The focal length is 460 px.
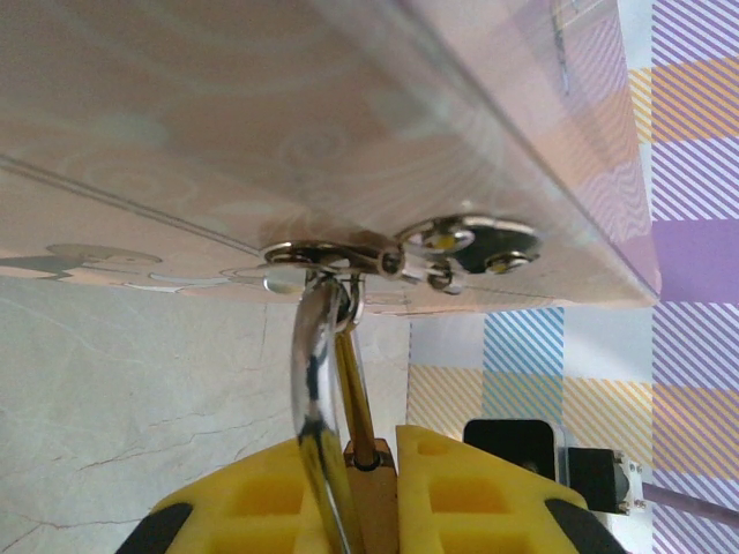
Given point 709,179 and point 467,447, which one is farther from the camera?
point 709,179

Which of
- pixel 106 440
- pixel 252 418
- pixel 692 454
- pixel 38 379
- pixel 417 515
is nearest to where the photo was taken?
pixel 417 515

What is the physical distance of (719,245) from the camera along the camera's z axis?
468 millimetres

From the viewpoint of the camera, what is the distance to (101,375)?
0.144m

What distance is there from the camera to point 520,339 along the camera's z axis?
0.526 m

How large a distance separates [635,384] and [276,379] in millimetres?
418

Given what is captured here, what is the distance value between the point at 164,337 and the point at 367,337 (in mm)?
224

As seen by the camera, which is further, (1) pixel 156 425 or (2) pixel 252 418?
(2) pixel 252 418

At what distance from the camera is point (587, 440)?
492 millimetres

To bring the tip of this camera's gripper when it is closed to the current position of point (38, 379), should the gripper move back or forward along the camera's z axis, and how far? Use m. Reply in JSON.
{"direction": "forward", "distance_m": 0.033}

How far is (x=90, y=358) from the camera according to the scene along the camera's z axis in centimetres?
14.1

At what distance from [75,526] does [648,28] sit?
0.665 m

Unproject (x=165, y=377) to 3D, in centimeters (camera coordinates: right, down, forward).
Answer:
(-7.4, 3.7, 17.0)

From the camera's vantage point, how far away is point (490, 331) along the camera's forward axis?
0.539 metres

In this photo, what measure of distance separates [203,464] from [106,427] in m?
0.056

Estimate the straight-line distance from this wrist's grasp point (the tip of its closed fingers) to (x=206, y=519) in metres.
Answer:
0.040

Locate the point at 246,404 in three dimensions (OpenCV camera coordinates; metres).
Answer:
(-0.056, 0.061, 0.219)

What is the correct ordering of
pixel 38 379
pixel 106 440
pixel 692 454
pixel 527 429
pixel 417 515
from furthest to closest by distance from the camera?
pixel 692 454, pixel 527 429, pixel 106 440, pixel 38 379, pixel 417 515

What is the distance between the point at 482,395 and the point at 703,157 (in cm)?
35.4

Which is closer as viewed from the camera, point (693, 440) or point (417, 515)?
point (417, 515)

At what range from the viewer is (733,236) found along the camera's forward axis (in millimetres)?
465

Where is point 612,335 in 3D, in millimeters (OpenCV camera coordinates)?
(274, 62, 494)

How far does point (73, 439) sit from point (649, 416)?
52.6 cm

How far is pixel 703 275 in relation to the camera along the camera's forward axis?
47.0cm

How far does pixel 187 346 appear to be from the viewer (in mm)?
181

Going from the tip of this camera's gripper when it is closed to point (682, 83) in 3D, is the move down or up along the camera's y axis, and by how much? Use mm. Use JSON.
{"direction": "up", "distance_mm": 250}

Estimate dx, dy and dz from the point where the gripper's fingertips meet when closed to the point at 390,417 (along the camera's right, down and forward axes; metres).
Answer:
(0.027, 0.101, 0.351)
